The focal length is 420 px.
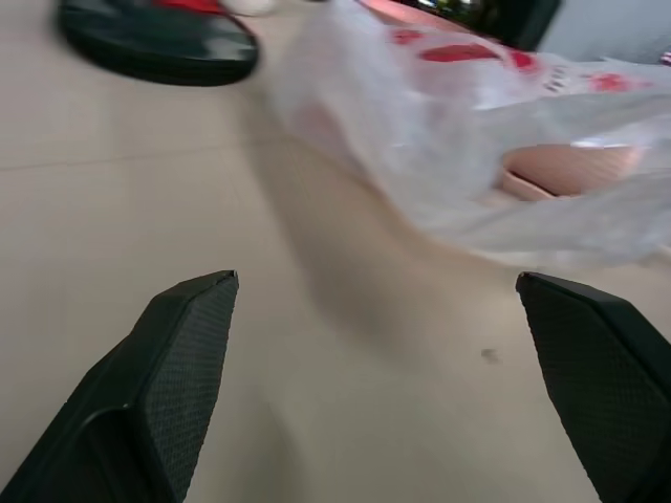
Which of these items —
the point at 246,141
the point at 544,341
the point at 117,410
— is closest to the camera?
the point at 117,410

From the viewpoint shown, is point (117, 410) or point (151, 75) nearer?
point (117, 410)

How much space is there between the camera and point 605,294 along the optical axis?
0.252 feet

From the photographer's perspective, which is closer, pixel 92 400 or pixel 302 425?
pixel 92 400

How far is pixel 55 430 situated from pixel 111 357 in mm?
12

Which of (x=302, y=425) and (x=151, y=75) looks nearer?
(x=302, y=425)

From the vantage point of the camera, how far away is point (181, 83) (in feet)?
1.039

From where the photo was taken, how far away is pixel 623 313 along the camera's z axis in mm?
70

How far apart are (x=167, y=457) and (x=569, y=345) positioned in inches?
2.92

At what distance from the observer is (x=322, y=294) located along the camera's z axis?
0.192 m

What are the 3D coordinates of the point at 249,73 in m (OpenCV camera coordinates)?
(-0.075, -0.155, 0.361)

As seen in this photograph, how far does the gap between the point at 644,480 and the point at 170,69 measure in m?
0.346

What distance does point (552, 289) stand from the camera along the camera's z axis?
8.7 centimetres

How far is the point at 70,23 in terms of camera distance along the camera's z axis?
0.306 meters

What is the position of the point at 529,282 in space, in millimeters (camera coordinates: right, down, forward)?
(46, 7, 97)

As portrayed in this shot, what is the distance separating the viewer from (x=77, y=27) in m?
0.303

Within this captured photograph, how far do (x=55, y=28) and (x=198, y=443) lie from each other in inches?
15.05

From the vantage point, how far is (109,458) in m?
0.056

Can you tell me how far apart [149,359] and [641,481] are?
0.251 ft

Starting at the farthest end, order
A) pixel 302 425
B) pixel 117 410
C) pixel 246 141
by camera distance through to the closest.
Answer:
pixel 246 141
pixel 302 425
pixel 117 410

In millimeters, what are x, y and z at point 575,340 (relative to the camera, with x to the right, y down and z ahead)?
(45, 17, 78)

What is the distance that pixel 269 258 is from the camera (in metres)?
0.201

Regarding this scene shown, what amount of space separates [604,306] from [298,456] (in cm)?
9.6
